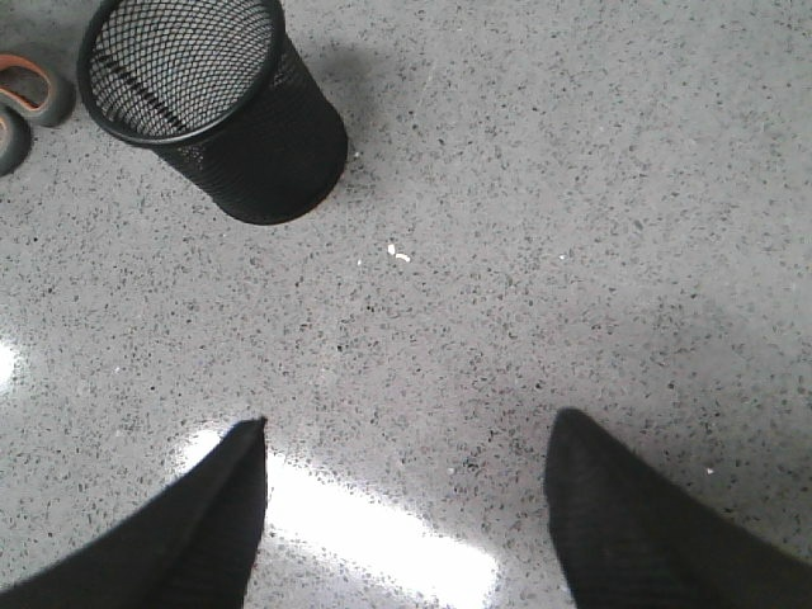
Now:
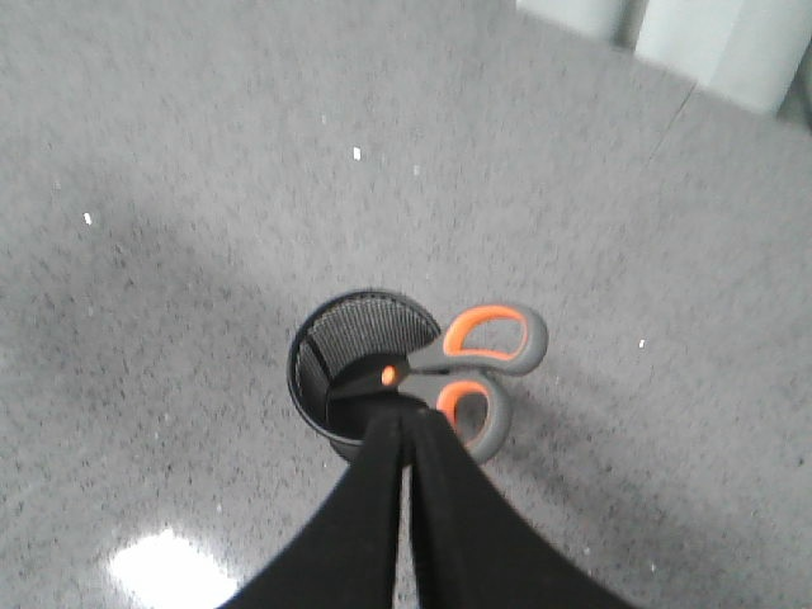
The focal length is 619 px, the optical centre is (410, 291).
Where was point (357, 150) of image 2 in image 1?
out of view
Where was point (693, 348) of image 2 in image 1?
out of view
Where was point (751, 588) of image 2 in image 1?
[768, 218]
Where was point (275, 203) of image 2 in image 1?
out of view
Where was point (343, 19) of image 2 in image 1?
out of view
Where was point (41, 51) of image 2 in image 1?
out of view
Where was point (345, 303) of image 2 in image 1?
out of view
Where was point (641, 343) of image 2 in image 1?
out of view
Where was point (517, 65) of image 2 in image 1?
out of view
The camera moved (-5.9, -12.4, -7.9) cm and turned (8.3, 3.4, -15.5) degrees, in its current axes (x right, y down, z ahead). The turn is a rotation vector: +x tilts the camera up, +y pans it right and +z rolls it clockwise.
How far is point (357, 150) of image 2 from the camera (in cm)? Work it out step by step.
Same point in image 1: out of view, so can't triangulate
Depth ≈ 52.0 cm
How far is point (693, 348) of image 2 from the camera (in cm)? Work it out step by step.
Same point in image 1: out of view, so can't triangulate
Depth ≈ 43.3 cm
